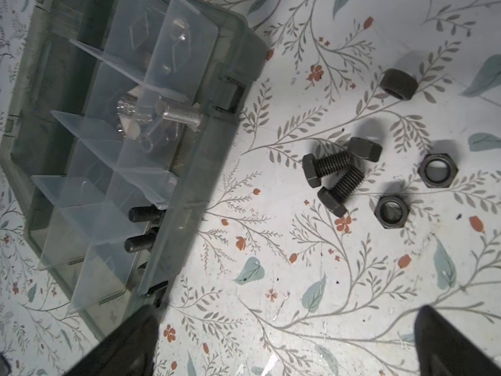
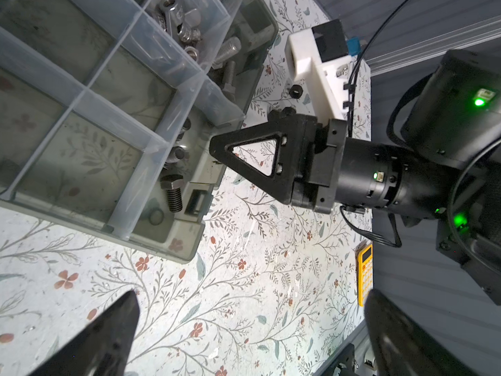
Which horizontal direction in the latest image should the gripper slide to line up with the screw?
Left.
